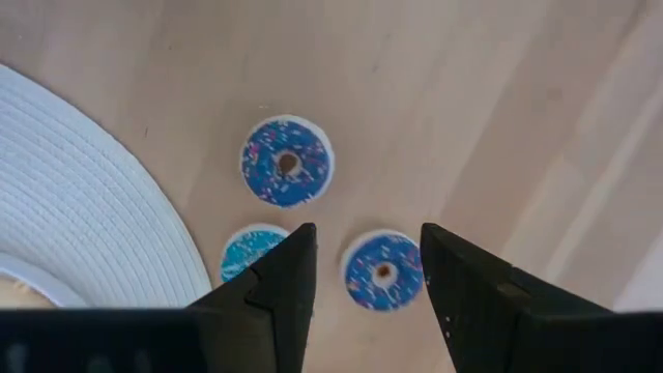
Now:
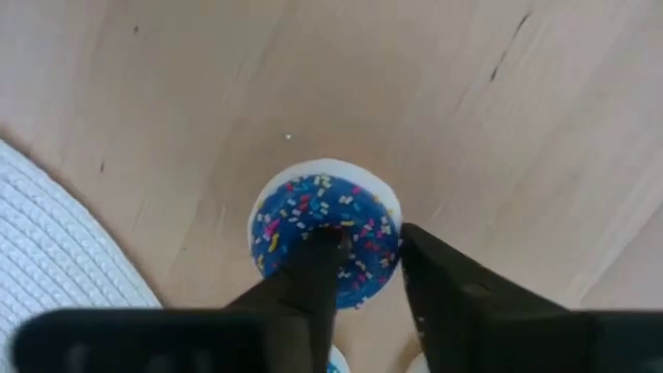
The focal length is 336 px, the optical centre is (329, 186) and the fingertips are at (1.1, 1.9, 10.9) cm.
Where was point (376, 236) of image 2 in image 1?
[315, 155]
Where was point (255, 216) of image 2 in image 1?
[245, 144]
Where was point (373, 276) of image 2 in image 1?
[314, 179]
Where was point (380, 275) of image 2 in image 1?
[319, 178]
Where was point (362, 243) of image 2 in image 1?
[307, 159]
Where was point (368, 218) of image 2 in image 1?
[307, 142]
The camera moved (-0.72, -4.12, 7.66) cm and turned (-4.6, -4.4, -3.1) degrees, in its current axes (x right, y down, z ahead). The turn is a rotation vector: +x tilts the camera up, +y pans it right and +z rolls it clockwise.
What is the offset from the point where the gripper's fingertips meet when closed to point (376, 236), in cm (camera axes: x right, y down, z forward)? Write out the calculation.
Match in image 1: (315, 155)
Lens distortion: small
With the camera's turn undone = (315, 155) rotated by (4.6, 4.4, 3.1) degrees = (343, 128)
Parallax in y = 128 - 236 = -108 px
Pixels from centre = 128 - 186 = -58 px
Depth = (focal length * move down - pixels from centre * move ahead) / parallax = (336 * (-4.12) - (-58) * 7.66) / (-108) = (-1384.32 - (-444.28)) / (-108) = -940.04 / (-108) = 8.7 cm
Right of the camera = (x - centre x) * depth / focal length = (376 - 329) * 8.7 / 336 = 1.2 cm
Down from the camera = (y - centre y) * depth / focal length = (236 - 186) * 8.7 / 336 = 1.3 cm
From the fingertips = (right, down, depth) - fingertips = (1.2, 1.3, 8.7) - (1.1, 1.9, 10.9) = (0.1, -0.6, -2.2) cm
Would the fingertips close on that exact spot? maybe
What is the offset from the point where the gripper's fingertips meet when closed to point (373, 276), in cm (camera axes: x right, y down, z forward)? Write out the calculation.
Match in image 1: (314, 179)
Lens distortion: small
With the camera's turn undone = (314, 179) rotated by (4.6, 4.4, 3.1) degrees = (341, 152)
Parallax in y = 152 - 276 = -124 px
Pixels from centre = 152 - 186 = -34 px
Depth = (focal length * move down - pixels from centre * move ahead) / parallax = (336 * (-4.12) - (-34) * 7.66) / (-124) = (-1384.32 - (-260.44)) / (-124) = -1123.88 / (-124) = 9.1 cm
Right of the camera = (x - centre x) * depth / focal length = (373 - 329) * 9.1 / 336 = 1.2 cm
Down from the camera = (y - centre y) * depth / focal length = (276 - 186) * 9.1 / 336 = 2.4 cm
From the fingertips = (right, down, depth) - fingertips = (1.2, 2.4, 9.1) - (1.1, 1.9, 10.9) = (0.1, 0.5, -1.8) cm
Would the fingertips close on that exact spot? yes
